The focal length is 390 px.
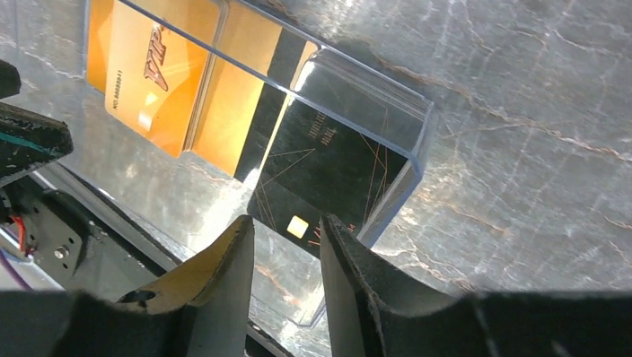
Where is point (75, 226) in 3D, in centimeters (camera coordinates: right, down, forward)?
(-19.5, 3.9, 30.1)

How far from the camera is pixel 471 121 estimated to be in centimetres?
16.4

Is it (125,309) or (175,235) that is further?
(175,235)

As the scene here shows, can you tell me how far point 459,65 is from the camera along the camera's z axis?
0.16m

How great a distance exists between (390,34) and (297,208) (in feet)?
0.29

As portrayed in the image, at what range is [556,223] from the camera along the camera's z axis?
0.17 metres

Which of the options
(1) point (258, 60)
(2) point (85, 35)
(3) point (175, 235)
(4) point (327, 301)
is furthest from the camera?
(3) point (175, 235)

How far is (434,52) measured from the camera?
0.16 meters

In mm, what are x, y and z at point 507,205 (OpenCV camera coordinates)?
(83, 12, 174)

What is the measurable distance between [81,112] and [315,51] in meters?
0.18

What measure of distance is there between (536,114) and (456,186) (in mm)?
43

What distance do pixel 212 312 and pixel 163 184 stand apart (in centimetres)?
20.0

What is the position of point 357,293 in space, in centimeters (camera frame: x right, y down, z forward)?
(0.8, 2.2, 7.6)

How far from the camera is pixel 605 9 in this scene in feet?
0.44

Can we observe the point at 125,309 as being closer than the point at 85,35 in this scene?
Yes

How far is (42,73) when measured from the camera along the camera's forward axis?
9.77 inches

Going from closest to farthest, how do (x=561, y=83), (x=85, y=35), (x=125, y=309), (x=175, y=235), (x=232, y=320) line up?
(x=125, y=309) < (x=232, y=320) < (x=561, y=83) < (x=85, y=35) < (x=175, y=235)

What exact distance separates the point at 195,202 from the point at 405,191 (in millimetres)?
136

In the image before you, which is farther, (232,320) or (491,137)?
(491,137)

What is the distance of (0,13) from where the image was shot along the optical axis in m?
0.24

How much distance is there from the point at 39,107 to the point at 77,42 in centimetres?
7.4

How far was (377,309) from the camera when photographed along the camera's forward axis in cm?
6.2

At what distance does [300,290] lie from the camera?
24.6cm
